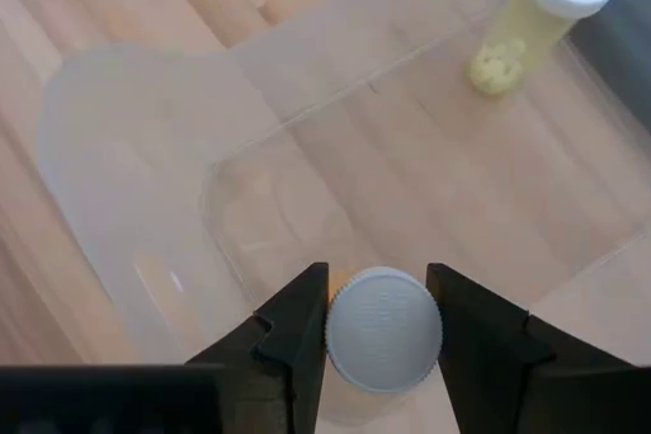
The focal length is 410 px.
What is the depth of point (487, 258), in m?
0.169
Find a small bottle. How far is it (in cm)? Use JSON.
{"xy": [551, 1], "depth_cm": 11.8}
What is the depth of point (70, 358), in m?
0.156
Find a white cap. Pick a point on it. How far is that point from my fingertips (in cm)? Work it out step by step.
Where the fingertips would meet: at (383, 278), depth ≈ 10.9 cm
White cap: at (385, 321), depth ≈ 9.4 cm
Ahead = object depth - fingertip depth = 9.4 - 10.9 = -1.5 cm
Right of the fingertips ≈ -0.1 cm
Down from the fingertips ≈ 0.7 cm
Total distance = sqrt(ahead^2 + right^2 + down^2) = sqrt((-1.5)^2 + (-0.1)^2 + 0.7^2) = 1.7 cm
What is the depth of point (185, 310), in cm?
16.1
